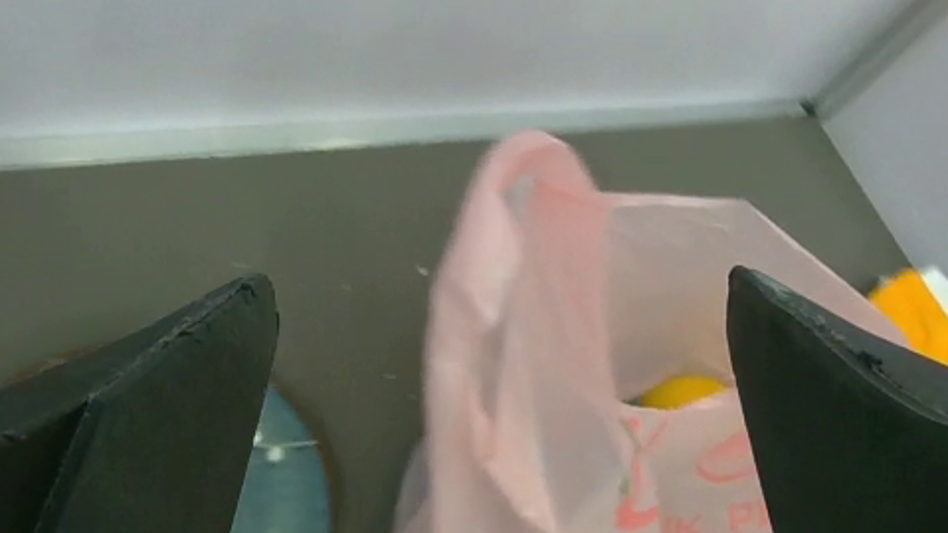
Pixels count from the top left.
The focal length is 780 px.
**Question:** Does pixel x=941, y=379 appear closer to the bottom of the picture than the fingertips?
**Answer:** yes

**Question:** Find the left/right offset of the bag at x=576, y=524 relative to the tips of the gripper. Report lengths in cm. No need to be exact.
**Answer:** 3 to the right

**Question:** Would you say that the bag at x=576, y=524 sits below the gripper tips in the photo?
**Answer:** yes

